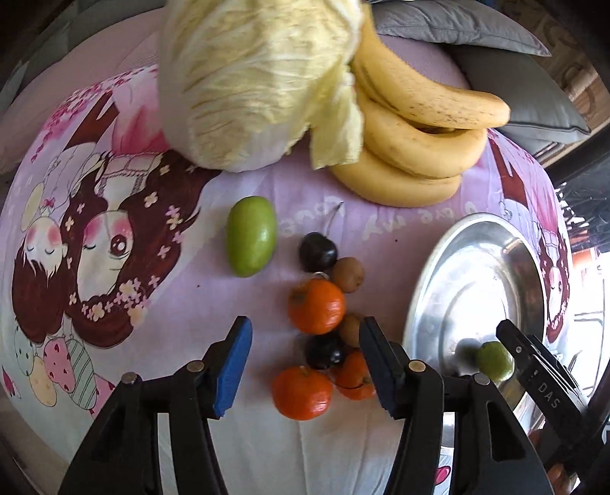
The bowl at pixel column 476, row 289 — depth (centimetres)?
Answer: It's roughly 18.9 centimetres from the lens.
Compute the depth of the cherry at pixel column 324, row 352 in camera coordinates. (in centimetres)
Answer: Depth: 14.7 centimetres.
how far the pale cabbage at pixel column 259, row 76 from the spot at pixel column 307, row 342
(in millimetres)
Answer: My estimate is 162 millimetres.
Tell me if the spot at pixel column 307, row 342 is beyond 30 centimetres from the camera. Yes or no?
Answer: no
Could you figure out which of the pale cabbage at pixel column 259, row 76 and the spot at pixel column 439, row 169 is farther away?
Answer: The spot at pixel column 439, row 169 sits farther back.
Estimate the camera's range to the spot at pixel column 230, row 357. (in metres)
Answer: 0.082 metres, roughly.
